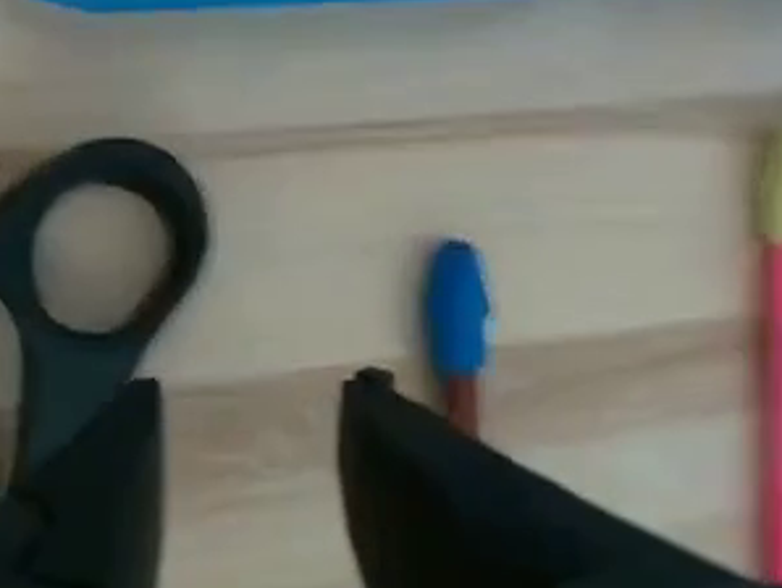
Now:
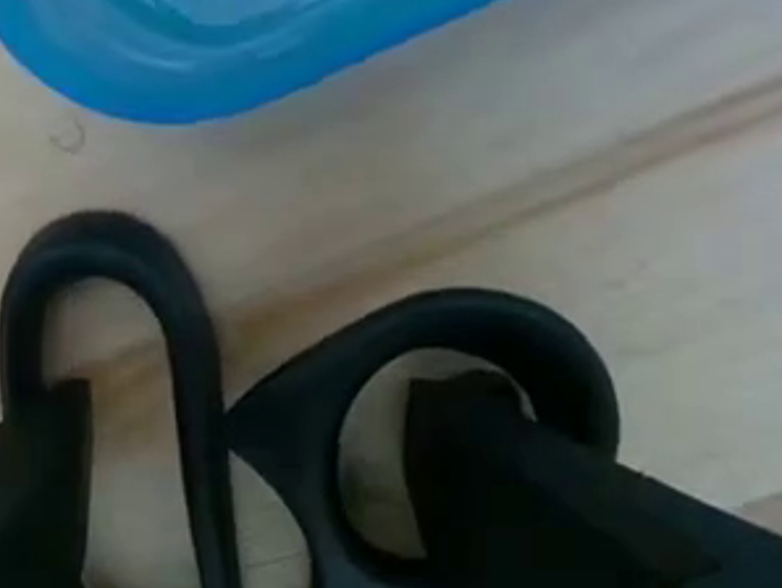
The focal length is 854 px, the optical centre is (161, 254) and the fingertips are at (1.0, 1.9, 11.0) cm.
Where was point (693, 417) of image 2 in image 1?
[253, 313]
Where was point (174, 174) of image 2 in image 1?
[13, 40]
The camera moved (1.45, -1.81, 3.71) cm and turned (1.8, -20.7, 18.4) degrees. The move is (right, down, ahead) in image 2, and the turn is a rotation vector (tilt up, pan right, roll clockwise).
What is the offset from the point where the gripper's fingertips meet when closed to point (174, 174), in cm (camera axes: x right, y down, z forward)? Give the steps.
Match in image 1: (13, 40)
Lens distortion: small
Corrected for the turn = (13, 40) rotated by (-1.8, 20.7, -18.4) degrees = (264, 78)
Shift in y = 78 - 174 = -96 px
Pixels from centre = 78 - 254 = -176 px
Depth = (focal length · move down - pixels from centre · move ahead) / shift = (854 · (-1.81) - (-176) · 3.71) / (-96) = (-1545.74 - (-652.96)) / (-96) = -892.78 / (-96) = 9.3 cm
Right of the camera = (x - centre x) · depth / focal length = (174 - 161) · 9.3 / 854 = 0.1 cm
Down from the camera = (y - centre y) · depth / focal length = (174 - 254) · 9.3 / 854 = -0.9 cm
From the fingertips = (right, down, depth) - fingertips = (0.1, -0.9, 9.3) - (1.0, 1.9, 11.0) = (-0.9, -2.8, -1.7) cm
Would closing now pinch that exact spot? no
